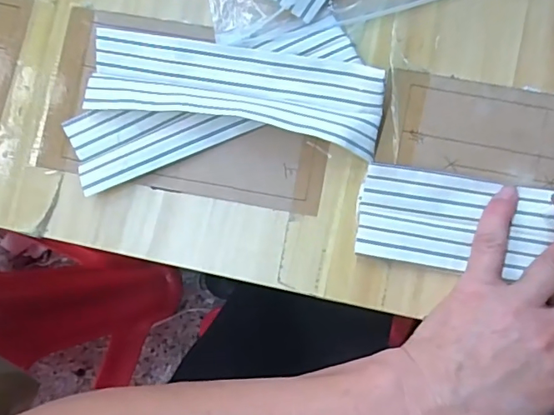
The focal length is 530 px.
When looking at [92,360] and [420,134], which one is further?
[92,360]

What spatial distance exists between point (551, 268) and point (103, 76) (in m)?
0.27

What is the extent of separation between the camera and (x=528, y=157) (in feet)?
0.98

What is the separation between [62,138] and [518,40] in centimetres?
27.5

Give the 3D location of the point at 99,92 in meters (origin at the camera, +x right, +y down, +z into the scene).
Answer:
(-0.104, -0.067, 0.308)

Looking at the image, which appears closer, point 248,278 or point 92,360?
point 248,278

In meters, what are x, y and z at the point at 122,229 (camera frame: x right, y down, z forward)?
(-0.091, 0.013, 0.311)

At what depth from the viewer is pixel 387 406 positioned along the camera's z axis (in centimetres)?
25.1

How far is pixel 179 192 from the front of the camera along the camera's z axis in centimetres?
31.2

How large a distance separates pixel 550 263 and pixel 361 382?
0.12m

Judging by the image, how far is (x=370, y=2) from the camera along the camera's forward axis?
31.4 centimetres

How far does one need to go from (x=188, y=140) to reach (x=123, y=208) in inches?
2.22

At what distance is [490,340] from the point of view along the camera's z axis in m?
0.26

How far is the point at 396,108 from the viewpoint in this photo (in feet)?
1.01

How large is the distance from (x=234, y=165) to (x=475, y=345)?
0.16 meters

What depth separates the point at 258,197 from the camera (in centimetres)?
30.8

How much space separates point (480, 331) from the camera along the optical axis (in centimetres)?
25.9

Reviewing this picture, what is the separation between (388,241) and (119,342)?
687 mm

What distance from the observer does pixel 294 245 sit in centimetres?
30.4

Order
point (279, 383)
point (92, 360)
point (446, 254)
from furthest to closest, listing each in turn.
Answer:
point (92, 360) → point (446, 254) → point (279, 383)

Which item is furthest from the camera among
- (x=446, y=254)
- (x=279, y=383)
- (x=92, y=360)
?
(x=92, y=360)

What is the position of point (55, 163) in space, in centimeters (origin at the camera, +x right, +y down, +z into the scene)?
(-13.3, -2.6, 31.6)

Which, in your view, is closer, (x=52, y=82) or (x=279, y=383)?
(x=279, y=383)
